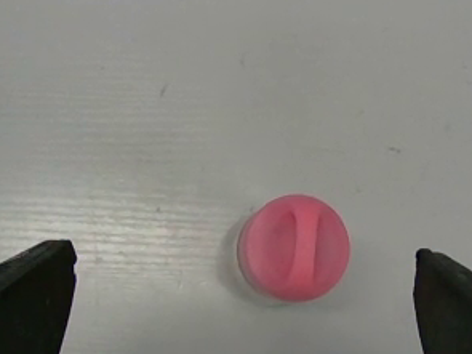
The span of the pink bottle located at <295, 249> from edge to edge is 43 millimetres.
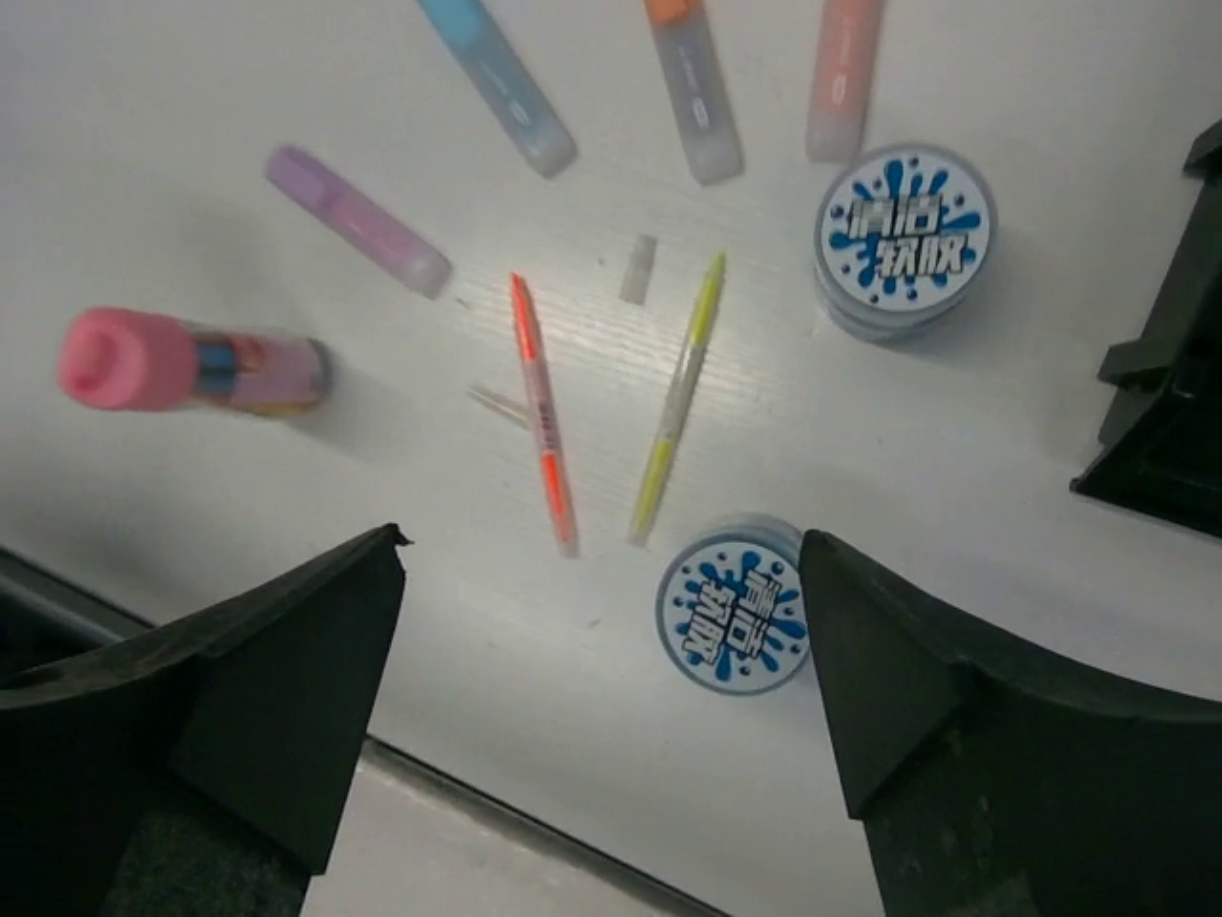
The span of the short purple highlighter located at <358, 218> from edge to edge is 26 millimetres.
